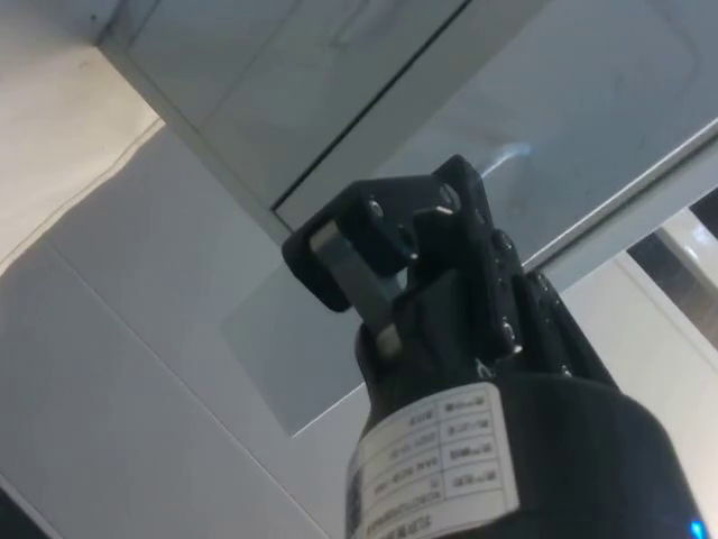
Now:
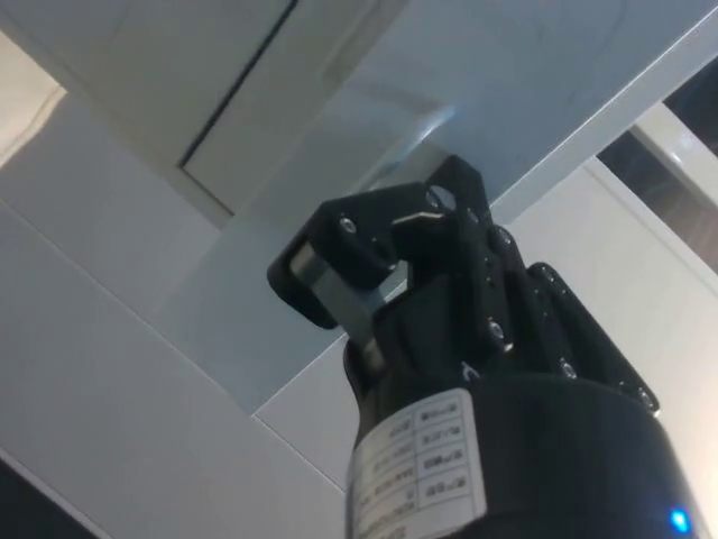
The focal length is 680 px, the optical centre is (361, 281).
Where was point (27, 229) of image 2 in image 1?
[65, 267]
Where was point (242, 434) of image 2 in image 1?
[251, 487]
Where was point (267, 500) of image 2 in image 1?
out of view
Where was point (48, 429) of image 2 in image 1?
[59, 466]
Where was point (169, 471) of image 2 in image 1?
[174, 519]
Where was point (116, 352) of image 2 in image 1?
[135, 393]
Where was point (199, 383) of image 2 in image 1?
[213, 431]
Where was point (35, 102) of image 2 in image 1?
[121, 144]
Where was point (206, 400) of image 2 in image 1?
[219, 449]
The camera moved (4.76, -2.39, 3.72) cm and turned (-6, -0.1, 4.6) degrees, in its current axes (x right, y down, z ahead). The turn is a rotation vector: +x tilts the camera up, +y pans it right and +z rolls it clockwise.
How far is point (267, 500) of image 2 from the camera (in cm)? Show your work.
Same point in image 1: out of view, so can't triangulate
Depth: about 138.8 cm
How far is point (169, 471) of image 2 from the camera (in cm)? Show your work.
Same point in image 1: (174, 519)
Lens distortion: small
Without the rotation = (174, 519) rotated by (6, 0.1, -4.6) degrees = (197, 455)
Shift in x = 197 - 169 = 28 px
Pixels from centre = 197 - 361 = -164 px
Depth = (focal length * move right - pixels from centre * move ahead) / shift = (680 * 4.76 - (-164) * 3.72) / 28 = (3236.8 - (-610.08)) / 28 = 3846.88 / 28 = 137.4 cm
